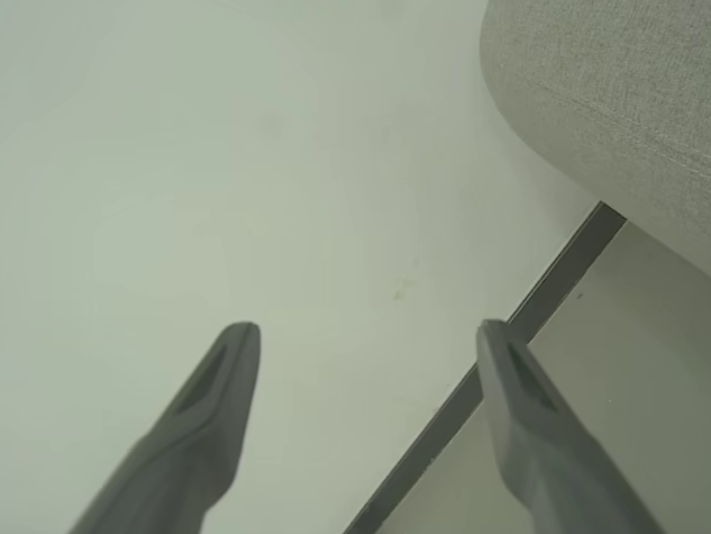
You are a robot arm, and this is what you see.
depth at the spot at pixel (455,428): 32 inches
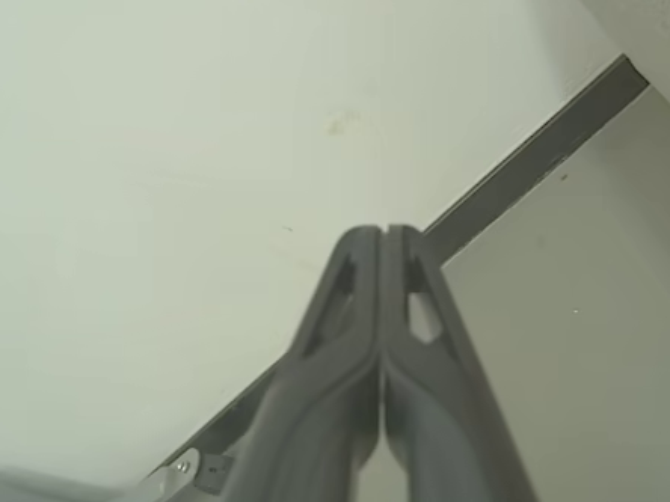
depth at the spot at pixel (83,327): 33 inches
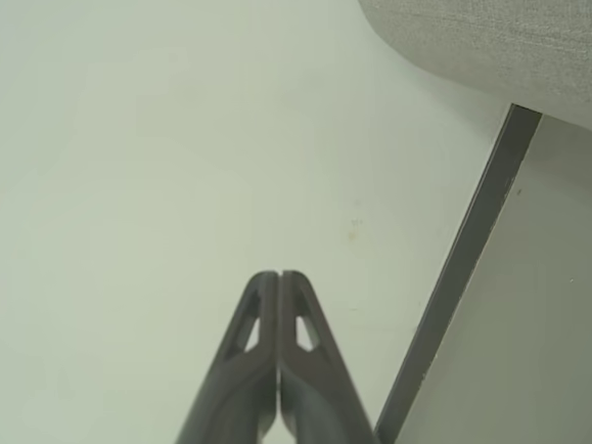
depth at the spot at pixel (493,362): 27 inches
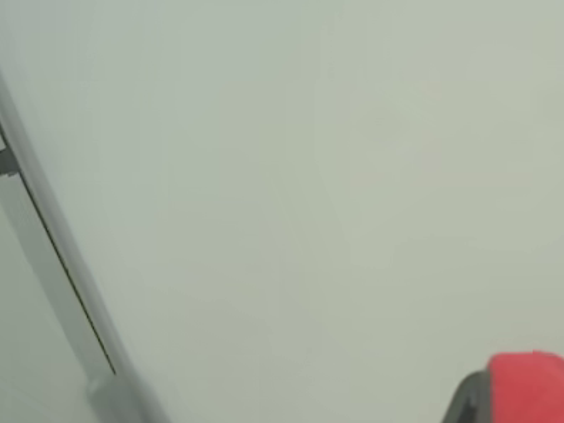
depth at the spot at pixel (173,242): 32 inches
